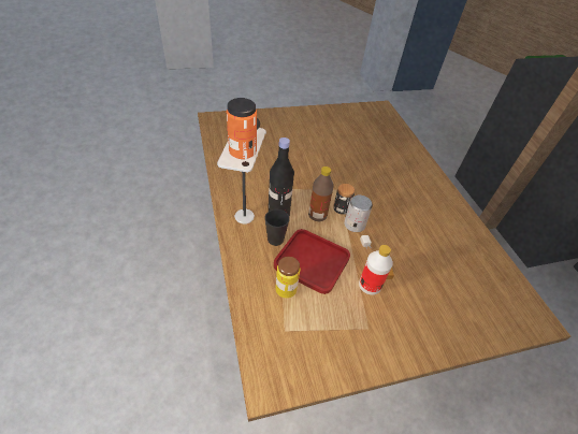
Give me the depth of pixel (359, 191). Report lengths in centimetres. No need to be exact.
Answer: 141 cm
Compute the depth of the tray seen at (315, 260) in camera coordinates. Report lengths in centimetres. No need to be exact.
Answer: 117 cm
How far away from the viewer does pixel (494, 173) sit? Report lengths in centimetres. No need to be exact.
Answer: 224 cm
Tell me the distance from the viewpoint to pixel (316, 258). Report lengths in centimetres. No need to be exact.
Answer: 117 cm
